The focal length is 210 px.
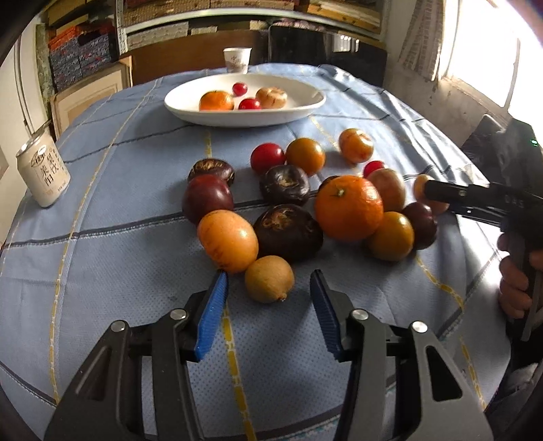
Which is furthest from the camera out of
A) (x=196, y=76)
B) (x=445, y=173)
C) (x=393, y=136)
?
(x=196, y=76)

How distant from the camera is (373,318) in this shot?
68 millimetres

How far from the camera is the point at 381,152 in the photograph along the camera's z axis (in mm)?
254

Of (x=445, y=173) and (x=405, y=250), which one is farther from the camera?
(x=445, y=173)

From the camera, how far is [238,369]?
9.3 cm

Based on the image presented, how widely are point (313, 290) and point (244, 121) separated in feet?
0.65

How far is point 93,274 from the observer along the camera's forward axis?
0.397 ft

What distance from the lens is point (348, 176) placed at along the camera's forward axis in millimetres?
130

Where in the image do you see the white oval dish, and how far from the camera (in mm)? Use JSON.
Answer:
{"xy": [298, 109], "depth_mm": 221}

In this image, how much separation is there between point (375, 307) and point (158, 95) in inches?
21.65

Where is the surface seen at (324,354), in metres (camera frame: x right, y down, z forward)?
(0.031, 0.073, 0.098)

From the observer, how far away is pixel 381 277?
133 millimetres

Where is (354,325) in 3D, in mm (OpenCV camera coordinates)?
(33, 39, 68)

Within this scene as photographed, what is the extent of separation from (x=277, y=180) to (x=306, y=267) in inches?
2.89

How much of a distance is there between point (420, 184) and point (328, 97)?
1.050ft

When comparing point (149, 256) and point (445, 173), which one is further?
point (445, 173)

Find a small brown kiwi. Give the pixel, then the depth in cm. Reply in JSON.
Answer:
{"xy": [269, 279], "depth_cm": 10.9}

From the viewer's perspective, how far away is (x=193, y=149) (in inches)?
8.83

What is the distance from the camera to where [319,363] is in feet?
0.31
